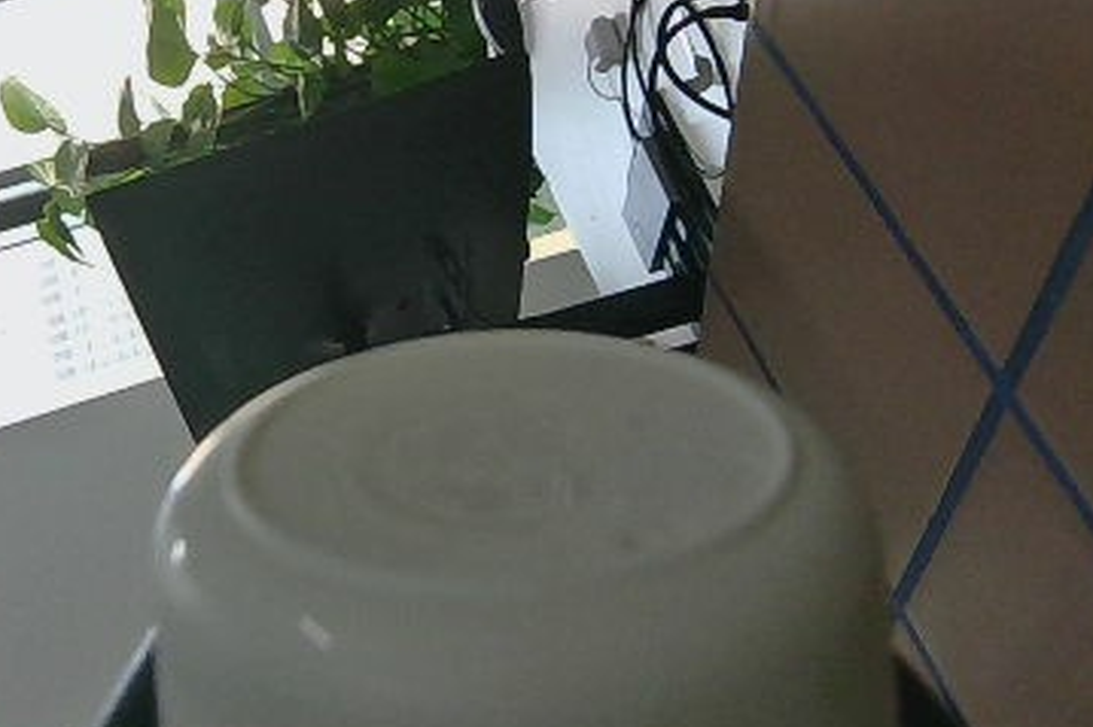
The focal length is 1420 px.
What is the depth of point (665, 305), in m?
1.129
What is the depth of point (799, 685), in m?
0.103
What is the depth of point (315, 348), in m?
1.165
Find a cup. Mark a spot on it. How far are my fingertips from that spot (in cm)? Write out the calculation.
Where the fingertips would meet: pixel (506, 673), depth ≈ 16.0 cm
Cup: pixel (522, 603), depth ≈ 9.8 cm
Forward = object depth - fingertip depth = 9.8 - 16.0 = -6.2 cm
Right of the fingertips ≈ -0.3 cm
Down from the fingertips ≈ -2.7 cm
Total distance = √(forward² + right² + down²) = √((-6.2)² + (-0.3)² + (-2.7)²) = 6.8 cm
